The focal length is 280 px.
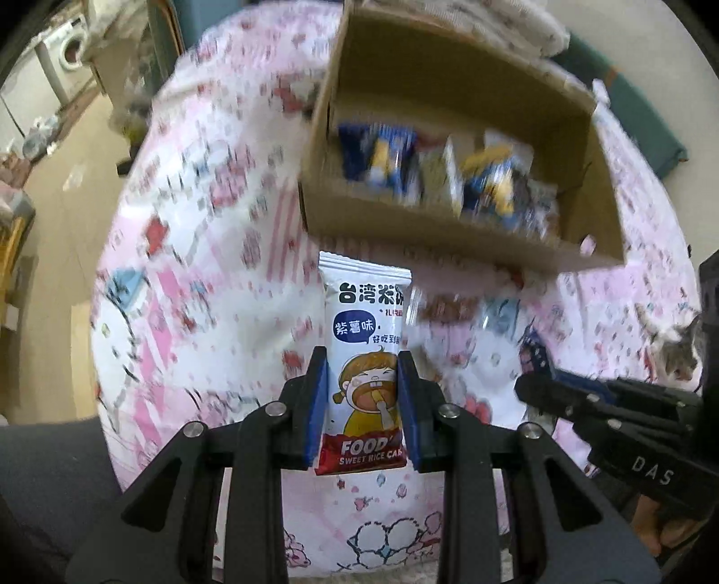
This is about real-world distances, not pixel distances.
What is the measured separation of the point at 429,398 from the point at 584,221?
0.276 meters

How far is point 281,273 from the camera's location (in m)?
0.201

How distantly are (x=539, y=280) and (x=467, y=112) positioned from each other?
205 millimetres

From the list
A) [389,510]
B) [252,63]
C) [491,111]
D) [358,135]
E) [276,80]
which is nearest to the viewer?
[389,510]

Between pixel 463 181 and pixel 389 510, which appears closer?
pixel 389 510

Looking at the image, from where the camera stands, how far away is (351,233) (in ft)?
0.683

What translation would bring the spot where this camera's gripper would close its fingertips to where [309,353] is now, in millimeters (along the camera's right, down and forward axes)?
(-36, 10, 55)

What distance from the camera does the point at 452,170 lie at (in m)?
0.202

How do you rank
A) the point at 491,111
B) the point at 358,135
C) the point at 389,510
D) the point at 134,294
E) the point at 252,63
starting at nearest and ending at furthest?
1. the point at 389,510
2. the point at 134,294
3. the point at 358,135
4. the point at 491,111
5. the point at 252,63

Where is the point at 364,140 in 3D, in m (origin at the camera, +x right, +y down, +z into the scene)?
(0.003, -0.125, 0.211)

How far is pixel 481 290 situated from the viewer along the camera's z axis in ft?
0.762

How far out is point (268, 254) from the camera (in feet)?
0.664

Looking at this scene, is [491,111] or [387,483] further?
[491,111]

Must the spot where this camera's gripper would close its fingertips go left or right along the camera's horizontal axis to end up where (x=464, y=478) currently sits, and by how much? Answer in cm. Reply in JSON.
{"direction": "right", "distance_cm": 2.4}

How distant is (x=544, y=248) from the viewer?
0.162 metres

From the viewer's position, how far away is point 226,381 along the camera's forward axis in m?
0.166

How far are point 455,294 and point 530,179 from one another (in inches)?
7.18

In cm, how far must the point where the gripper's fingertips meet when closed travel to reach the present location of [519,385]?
9.2

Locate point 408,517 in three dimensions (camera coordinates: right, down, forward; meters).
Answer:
(0.034, 0.166, 0.148)

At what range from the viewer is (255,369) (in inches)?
6.85

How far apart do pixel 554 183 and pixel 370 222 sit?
26.2 centimetres

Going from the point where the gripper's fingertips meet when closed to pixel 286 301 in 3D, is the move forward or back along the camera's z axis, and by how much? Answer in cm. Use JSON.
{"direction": "forward", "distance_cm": 6.4}

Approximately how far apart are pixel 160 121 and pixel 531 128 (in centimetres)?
48.0

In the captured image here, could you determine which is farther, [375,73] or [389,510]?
[375,73]

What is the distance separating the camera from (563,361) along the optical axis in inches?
8.56

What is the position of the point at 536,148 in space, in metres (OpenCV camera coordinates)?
(0.228, -0.182, 0.274)

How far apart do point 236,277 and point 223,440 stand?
14.6cm
